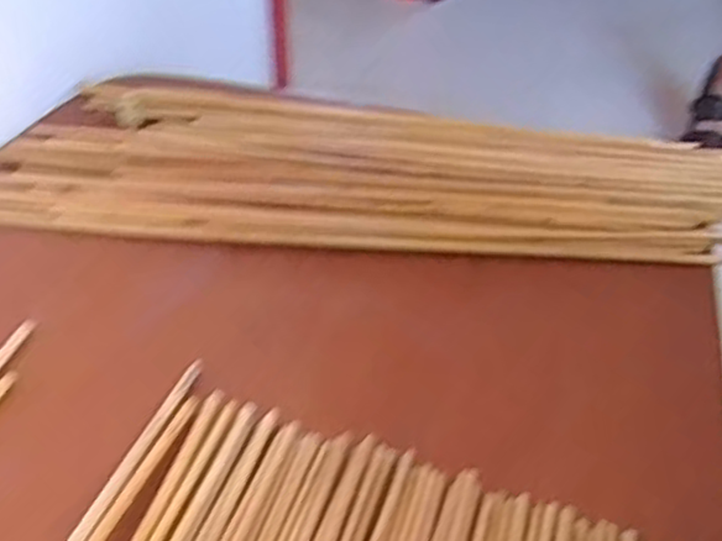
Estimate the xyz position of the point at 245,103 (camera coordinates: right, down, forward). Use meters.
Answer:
(-0.100, -0.145, 0.661)

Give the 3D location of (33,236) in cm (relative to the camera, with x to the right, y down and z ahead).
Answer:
(-23.5, -2.4, 55.2)

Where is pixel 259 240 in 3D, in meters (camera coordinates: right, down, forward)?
(-0.073, -0.022, 0.545)

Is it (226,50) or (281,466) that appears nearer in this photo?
(281,466)

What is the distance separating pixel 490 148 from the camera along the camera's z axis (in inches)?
23.68

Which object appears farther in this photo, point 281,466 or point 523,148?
point 523,148

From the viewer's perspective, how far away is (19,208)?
565 millimetres

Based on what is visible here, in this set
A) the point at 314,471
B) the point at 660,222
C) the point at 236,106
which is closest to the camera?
the point at 314,471

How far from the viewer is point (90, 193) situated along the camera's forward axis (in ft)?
1.890

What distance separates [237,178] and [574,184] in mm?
256

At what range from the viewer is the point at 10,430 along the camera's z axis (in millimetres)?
444

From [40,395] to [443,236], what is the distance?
28.5 centimetres

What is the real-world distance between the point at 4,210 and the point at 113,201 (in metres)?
0.078

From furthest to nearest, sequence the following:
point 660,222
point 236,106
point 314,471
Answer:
point 236,106, point 660,222, point 314,471

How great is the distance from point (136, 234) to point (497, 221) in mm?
263

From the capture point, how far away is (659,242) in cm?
54.0

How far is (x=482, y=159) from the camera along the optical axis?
23.43 inches

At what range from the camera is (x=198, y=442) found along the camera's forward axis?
40.8 centimetres

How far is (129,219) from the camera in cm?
56.3

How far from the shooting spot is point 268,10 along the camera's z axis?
103.2 centimetres

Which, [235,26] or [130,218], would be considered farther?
[235,26]

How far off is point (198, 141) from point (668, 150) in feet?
1.218

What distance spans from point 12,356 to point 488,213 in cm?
33.7
